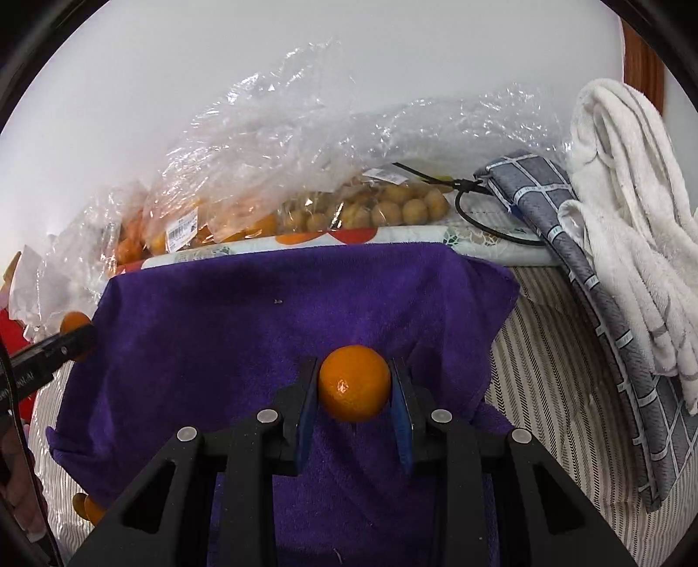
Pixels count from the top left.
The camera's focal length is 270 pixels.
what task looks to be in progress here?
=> A gripper seems to be picking up or placing a small orange fruit over a purple cloth.
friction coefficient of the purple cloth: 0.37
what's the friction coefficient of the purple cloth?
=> It's 0.37
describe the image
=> A wrist-camera view shows black gripper fingers around an orange fruit above a purple cloth, with bagged produce behind and folded cloths on the right.
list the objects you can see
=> A gripper, orange fruit, a purple cloth, clear plastic bags of round produce, a black cord, a grey patterned cloth and a white cloth.
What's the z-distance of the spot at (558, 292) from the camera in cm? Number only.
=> 17.5
